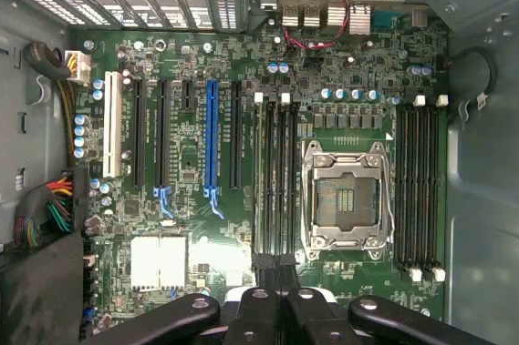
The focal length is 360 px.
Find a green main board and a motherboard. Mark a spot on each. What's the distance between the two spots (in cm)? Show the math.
Green main board: at (218, 259), depth: about 30.9 cm
Motherboard: at (231, 147), depth: about 30.9 cm
Offset across the image: about 9.8 cm
Depth offset = 30.9 - 30.9 = 0.0 cm
Straight-line distance = sqrt(offset across the image^2 + depth offset^2) = sqrt(9.8^2 + 0.0^2) = 9.8 cm
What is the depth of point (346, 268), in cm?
31.4
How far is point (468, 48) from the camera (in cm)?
28.4
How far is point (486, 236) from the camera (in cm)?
27.0
